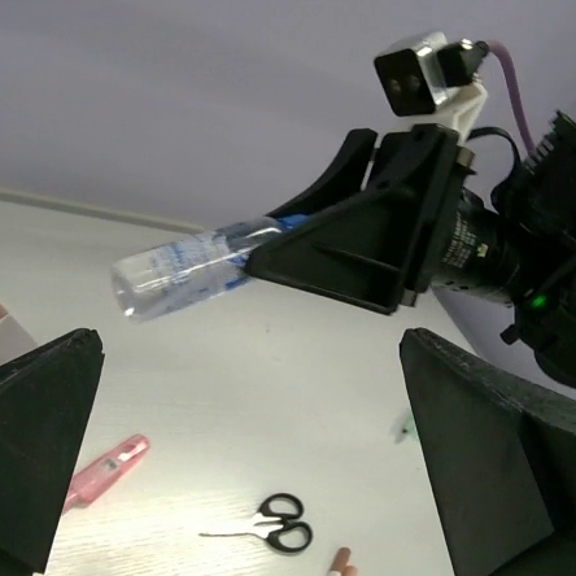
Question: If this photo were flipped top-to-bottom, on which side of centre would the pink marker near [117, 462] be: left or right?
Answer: left

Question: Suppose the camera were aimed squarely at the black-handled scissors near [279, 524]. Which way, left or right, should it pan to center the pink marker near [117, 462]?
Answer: left

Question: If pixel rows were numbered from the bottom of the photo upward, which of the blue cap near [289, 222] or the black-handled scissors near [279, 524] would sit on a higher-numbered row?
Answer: the blue cap

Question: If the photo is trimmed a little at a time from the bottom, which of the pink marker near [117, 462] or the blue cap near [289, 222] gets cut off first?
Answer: the pink marker

